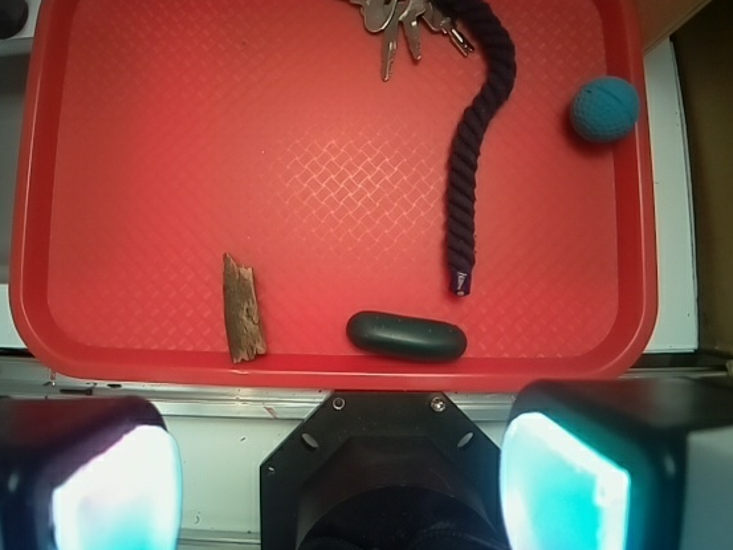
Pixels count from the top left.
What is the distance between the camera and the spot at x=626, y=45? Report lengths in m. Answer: 0.287 metres
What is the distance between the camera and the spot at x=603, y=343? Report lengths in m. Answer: 0.283 metres
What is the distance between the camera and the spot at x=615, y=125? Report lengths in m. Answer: 0.264 metres
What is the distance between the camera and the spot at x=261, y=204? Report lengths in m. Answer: 0.277 metres
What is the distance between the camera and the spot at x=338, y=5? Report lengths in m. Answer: 0.288 metres
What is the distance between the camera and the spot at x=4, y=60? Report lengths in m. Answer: 0.271 metres
